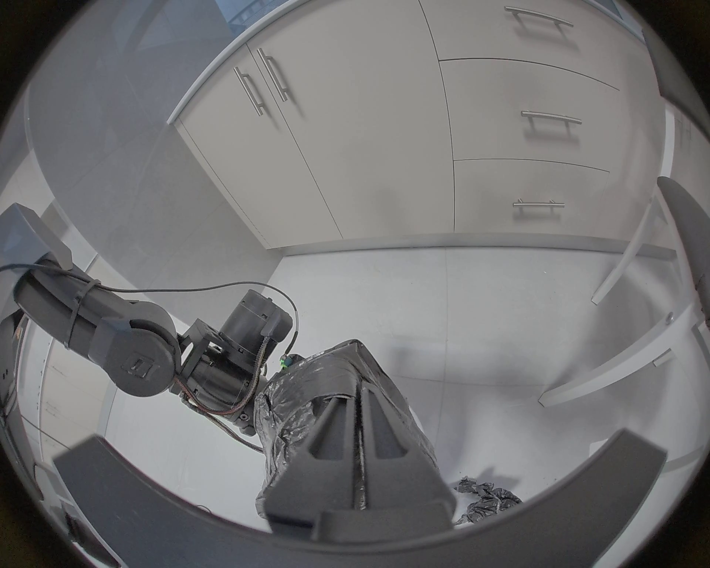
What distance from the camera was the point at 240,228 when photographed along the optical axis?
726 millimetres

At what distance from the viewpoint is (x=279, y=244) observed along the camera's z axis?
80.5cm

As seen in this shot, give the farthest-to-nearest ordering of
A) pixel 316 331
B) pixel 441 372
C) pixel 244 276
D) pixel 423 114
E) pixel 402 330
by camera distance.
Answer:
pixel 244 276, pixel 316 331, pixel 402 330, pixel 441 372, pixel 423 114

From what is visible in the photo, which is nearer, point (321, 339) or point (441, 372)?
point (441, 372)

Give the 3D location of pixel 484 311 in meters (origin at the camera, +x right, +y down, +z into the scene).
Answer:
(0.363, 0.075, 0.472)

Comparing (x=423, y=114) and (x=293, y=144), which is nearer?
(x=423, y=114)

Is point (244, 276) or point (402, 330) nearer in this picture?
point (402, 330)

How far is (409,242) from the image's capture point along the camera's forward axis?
698 millimetres

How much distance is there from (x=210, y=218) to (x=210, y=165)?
0.20 m

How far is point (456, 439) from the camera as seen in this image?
1.046 ft

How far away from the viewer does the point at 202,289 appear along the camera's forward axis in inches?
22.91

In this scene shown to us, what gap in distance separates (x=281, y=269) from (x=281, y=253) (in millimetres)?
102

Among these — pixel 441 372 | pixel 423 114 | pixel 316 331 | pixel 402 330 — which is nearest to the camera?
pixel 423 114

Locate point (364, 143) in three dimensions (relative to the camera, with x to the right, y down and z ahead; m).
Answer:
(0.023, -0.341, 0.399)

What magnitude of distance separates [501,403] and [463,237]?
51.9 centimetres

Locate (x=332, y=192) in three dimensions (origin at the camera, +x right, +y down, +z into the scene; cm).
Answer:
(-6.5, -27.6, 53.5)

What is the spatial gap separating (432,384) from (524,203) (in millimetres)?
513

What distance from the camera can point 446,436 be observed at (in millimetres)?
330

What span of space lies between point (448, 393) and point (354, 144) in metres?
0.64

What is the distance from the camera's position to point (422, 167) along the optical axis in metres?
0.41

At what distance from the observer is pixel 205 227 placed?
0.58 m

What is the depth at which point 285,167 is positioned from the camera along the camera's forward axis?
49.6 centimetres

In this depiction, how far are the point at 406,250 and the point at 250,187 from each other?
24.38 inches
